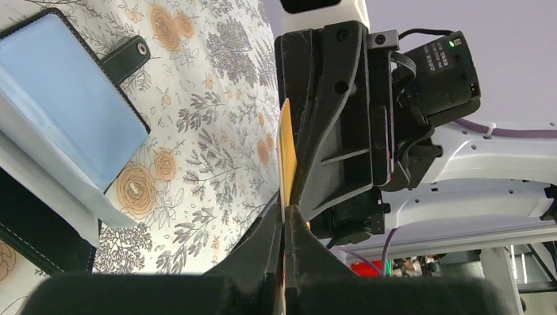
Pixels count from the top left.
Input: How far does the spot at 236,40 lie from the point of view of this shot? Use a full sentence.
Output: From the viewpoint of this photo, the spot at 236,40 is 502 millimetres away.
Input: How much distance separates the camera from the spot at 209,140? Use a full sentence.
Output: Judging by eye, the spot at 209,140 is 372 millimetres from the camera.
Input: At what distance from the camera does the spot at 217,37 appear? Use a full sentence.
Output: The spot at 217,37 appears at a camera distance of 449 millimetres.
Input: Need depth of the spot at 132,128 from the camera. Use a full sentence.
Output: From the viewpoint of this photo, the spot at 132,128 is 253 millimetres away.
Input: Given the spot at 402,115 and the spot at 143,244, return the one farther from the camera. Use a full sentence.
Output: Comparing the spot at 143,244 and the spot at 402,115, the more distant object is the spot at 402,115.
